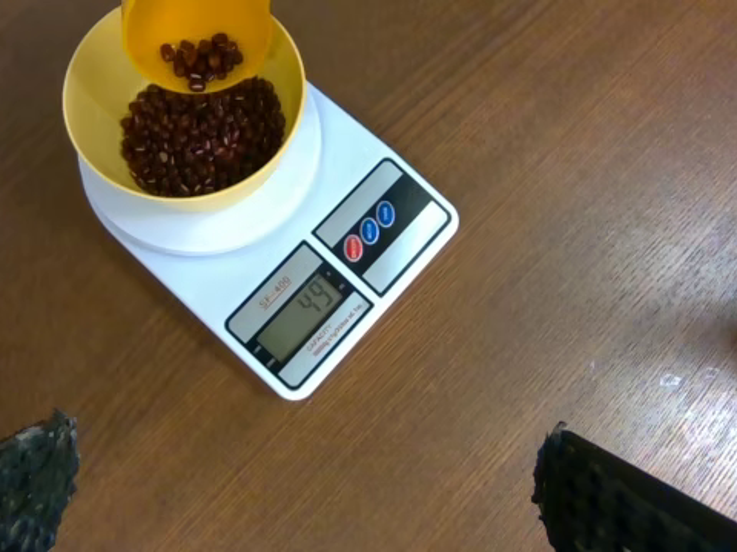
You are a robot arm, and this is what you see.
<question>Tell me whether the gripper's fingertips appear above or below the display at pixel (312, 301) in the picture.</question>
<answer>Below</answer>
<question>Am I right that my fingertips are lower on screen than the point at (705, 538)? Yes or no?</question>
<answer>No</answer>
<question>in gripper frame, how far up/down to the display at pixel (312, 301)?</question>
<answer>6.6 centimeters down</answer>
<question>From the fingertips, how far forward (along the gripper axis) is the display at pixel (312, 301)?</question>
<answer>18.1 centimeters</answer>
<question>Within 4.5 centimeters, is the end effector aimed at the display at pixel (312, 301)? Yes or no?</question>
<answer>No</answer>
